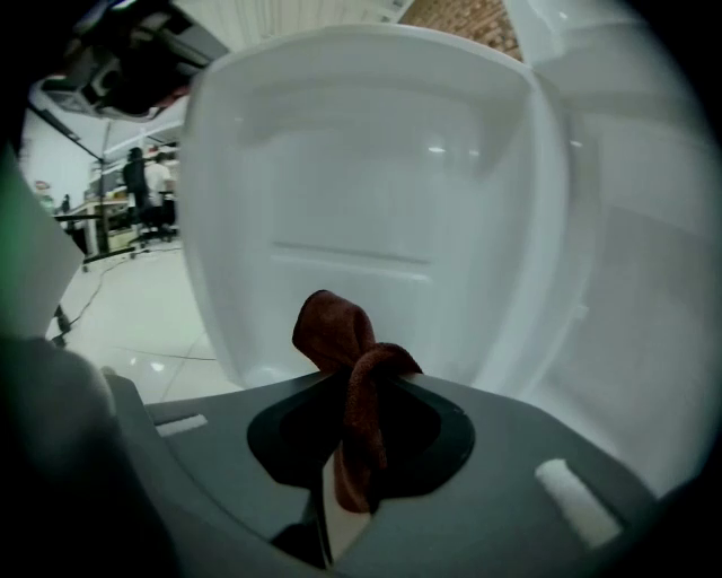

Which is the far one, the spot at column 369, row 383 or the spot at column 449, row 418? spot at column 369, row 383
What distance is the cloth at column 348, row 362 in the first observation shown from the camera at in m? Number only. 0.100
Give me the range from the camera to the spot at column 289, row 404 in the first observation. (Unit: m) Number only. 0.059
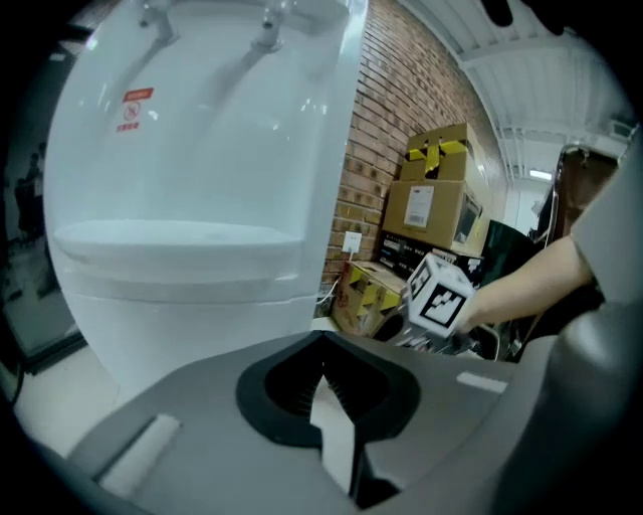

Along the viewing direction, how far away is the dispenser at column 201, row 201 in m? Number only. 0.102
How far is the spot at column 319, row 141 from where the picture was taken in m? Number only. 0.106
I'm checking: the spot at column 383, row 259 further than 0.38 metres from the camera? Yes.
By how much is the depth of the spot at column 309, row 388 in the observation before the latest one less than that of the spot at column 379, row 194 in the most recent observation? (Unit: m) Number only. 0.553
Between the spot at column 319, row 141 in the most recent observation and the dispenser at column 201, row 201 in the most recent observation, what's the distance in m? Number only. 0.109
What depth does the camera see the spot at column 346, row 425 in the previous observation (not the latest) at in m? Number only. 0.089
